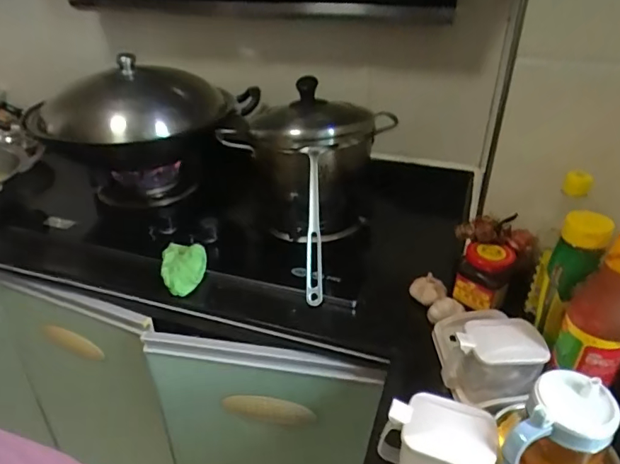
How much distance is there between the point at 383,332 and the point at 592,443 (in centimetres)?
34.1

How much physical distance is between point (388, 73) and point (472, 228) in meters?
0.489

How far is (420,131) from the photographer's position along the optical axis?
3.857ft

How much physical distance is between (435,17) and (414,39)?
5.9 cm

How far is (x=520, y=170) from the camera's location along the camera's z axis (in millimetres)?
730

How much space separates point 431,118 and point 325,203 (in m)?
0.389

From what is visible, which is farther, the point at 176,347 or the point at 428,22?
the point at 428,22

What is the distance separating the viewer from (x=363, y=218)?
1.019 m

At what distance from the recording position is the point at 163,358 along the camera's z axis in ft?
2.670

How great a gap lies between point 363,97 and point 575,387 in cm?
78.3

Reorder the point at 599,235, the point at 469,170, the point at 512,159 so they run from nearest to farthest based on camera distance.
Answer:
the point at 599,235 → the point at 512,159 → the point at 469,170

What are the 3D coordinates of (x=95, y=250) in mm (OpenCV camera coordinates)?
(-403, 35, 911)

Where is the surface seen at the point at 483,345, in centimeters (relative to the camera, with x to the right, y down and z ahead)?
(20.9, 13.7, 58.7)

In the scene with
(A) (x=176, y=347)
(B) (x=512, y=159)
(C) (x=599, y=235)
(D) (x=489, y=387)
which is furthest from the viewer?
(A) (x=176, y=347)

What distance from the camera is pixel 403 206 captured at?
3.299 feet

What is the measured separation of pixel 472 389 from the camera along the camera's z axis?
630 millimetres

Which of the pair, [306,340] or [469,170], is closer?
[306,340]

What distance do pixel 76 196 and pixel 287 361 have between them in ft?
2.103

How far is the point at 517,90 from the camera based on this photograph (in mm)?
664

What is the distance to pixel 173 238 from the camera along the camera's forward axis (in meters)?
0.946

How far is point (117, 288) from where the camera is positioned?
33.04 inches

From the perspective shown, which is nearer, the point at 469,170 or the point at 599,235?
the point at 599,235

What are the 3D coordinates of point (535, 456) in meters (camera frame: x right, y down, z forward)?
(0.236, 0.235, 0.509)
